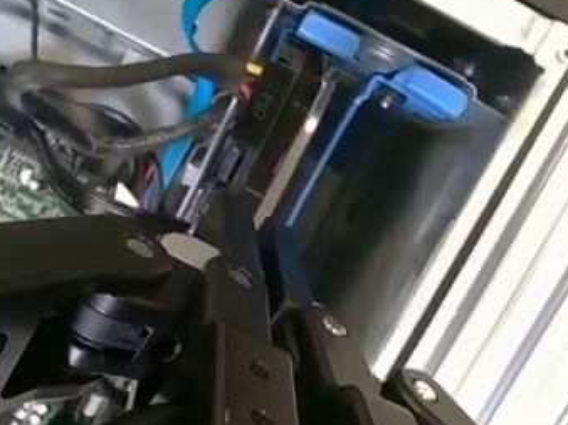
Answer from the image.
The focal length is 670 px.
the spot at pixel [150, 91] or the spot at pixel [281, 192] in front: The spot at pixel [281, 192].
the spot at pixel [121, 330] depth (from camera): 0.105 metres.
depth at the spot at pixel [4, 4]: 0.322 metres.
